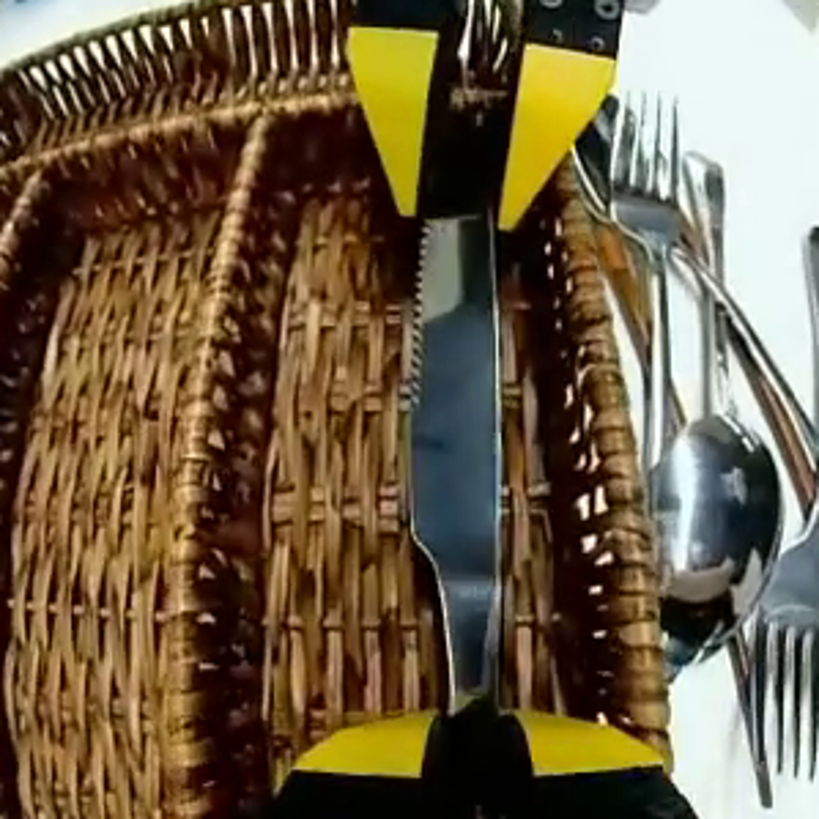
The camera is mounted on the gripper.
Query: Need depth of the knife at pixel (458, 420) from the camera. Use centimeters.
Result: 12.7 centimeters
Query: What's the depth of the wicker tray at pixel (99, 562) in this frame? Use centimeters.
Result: 13.5 centimeters
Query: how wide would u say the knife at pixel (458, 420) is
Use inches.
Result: 0.8 inches
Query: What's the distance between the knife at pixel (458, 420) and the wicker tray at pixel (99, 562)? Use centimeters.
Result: 10.4 centimeters
